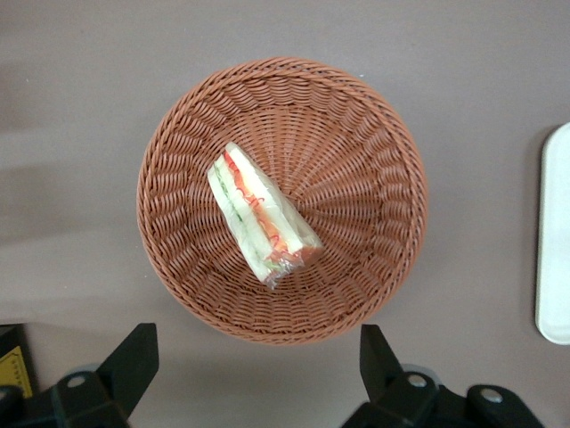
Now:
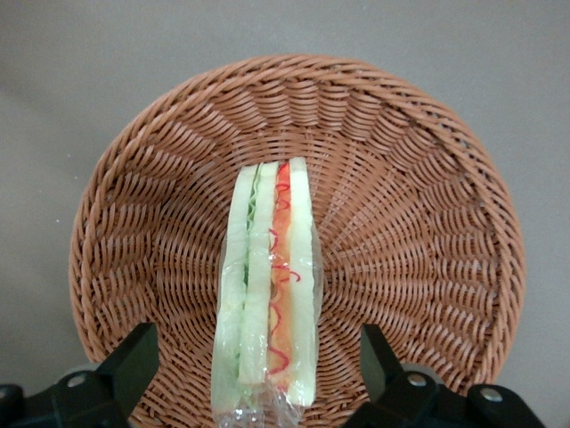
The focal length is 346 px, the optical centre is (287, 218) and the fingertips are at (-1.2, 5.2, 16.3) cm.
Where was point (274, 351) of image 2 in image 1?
[271, 237]
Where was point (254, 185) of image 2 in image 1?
[217, 175]
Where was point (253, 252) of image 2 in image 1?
[236, 205]
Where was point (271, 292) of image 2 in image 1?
[254, 215]
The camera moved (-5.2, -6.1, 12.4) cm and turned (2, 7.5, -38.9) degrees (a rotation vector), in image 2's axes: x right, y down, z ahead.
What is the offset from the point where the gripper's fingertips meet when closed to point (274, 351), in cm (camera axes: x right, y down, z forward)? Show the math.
Match in image 1: (271, 237)
Lens distortion: small
With the camera's turn undone = (271, 237) rotated by (-2, -7.5, 38.9) degrees = (216, 219)
Disparity in y = 219 - 351 = -132 px
Pixels from centre = 219 - 218 = 1 px
Depth = (focal length · move down - pixels from centre · move ahead) / disparity = (346 · (-6.1) - 1 · 12.4) / (-132) = (-2110.6 - 12.4) / (-132) = -2123 / (-132) = 16.1 cm
Right of the camera = (x - centre x) · depth / focal length = (274 - 287) · 16.1 / 346 = -0.6 cm
Down from the camera = (y - centre y) · depth / focal length = (351 - 218) · 16.1 / 346 = 6.2 cm
From the fingertips = (right, down, depth) - fingertips = (-0.6, 6.2, 16.1) - (-1.2, 5.2, 16.3) = (0.6, 1.0, -0.2) cm
Between the fingers? yes
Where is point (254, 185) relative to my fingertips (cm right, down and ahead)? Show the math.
Match in image 1: (217, 175)
Lens distortion: small
With the camera's turn undone = (217, 175) rotated by (-2, -7.5, 38.9) degrees = (213, 135)
Disparity in y = 135 - 185 = -50 px
Pixels from centre = 135 - 218 = -83 px
Depth = (focal length · move down - pixels from centre · move ahead) / disparity = (346 · (-6.1) - (-83) · 12.4) / (-50) = (-2110.6 - (-1029.2)) / (-50) = -1081.4 / (-50) = 21.6 cm
Right of the camera = (x - centre x) · depth / focal length = (254 - 287) · 21.6 / 346 = -2.1 cm
Down from the camera = (y - centre y) · depth / focal length = (185 - 218) · 21.6 / 346 = -2.1 cm
From the fingertips = (right, down, depth) - fingertips = (-2.1, -2.1, 21.6) - (-1.2, 5.2, 16.3) = (-0.9, -7.3, 5.3) cm
Between the fingers? no
